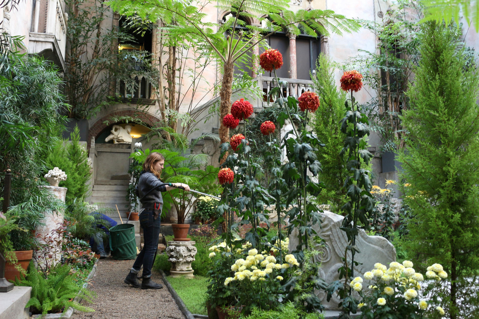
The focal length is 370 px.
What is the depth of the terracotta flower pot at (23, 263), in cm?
373.0
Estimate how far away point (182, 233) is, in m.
6.15
